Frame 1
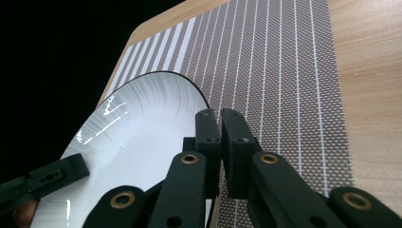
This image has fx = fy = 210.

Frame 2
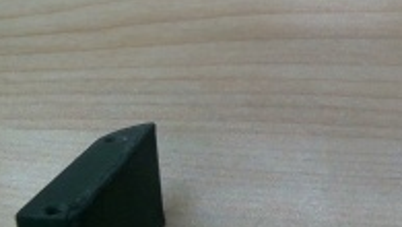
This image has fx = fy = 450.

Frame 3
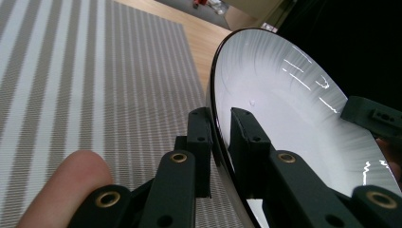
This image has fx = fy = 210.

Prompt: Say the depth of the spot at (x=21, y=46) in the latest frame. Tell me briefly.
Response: 8.7 inches, roughly.

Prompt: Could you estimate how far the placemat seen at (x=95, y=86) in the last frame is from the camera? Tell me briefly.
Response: Depth: 9.5 inches.

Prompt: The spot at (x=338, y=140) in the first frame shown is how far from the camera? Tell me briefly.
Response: I'd estimate 4.7 inches.

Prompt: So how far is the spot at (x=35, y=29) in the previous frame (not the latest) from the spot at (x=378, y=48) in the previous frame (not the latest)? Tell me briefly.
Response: 3.9 inches

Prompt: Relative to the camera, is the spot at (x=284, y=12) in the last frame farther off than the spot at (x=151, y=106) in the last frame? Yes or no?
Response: Yes.

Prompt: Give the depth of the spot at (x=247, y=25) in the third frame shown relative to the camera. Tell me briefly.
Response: Depth: 81.4 inches.

